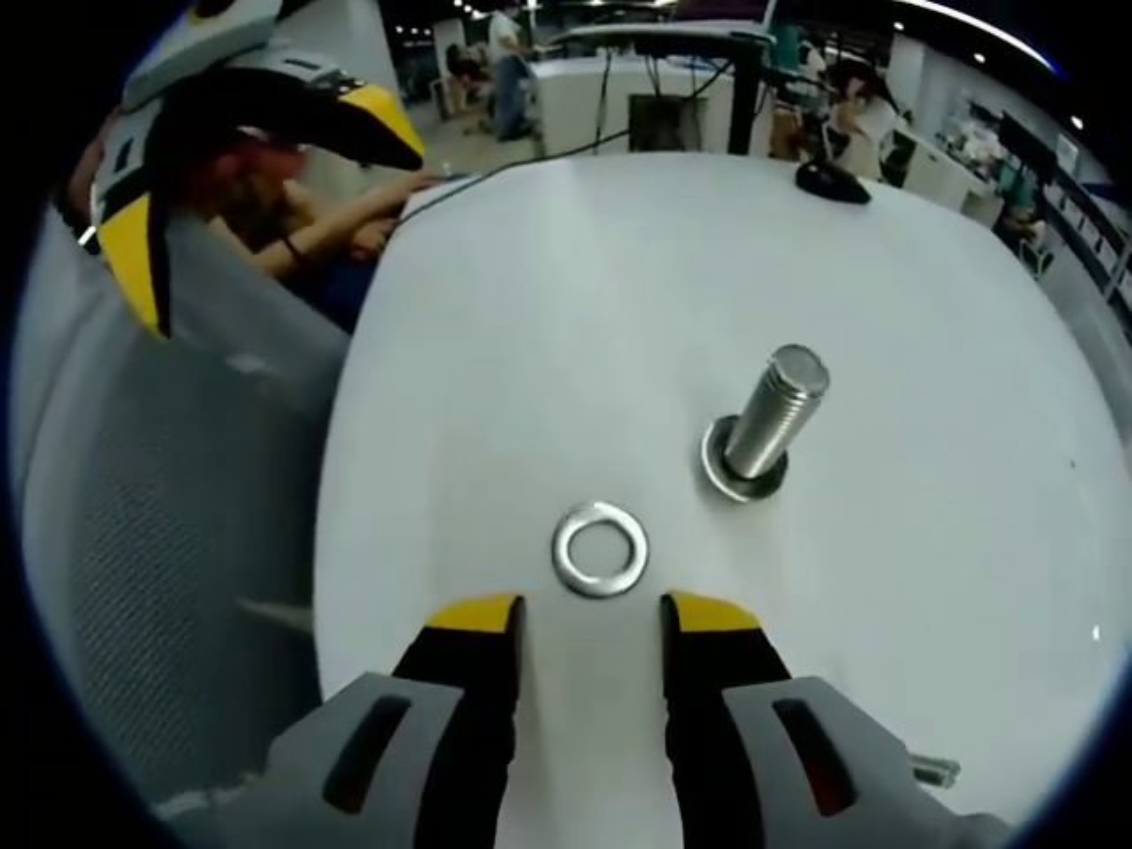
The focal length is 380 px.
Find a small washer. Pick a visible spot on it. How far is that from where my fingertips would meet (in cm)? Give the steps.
Where the fingertips would meet: pixel (591, 604), depth: about 12.5 cm
Small washer: pixel (591, 513), depth: about 14.1 cm
Ahead = object depth - fingertip depth = 14.1 - 12.5 = 1.6 cm
Right of the fingertips: about 0.0 cm
Down from the fingertips: about -3.1 cm
Distance = sqrt(ahead^2 + right^2 + down^2) = sqrt(1.6^2 + 0.0^2 + (-3.1)^2) = 3.5 cm
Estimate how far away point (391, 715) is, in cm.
4.9
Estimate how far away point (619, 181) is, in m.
0.292
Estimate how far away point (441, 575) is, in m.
0.133
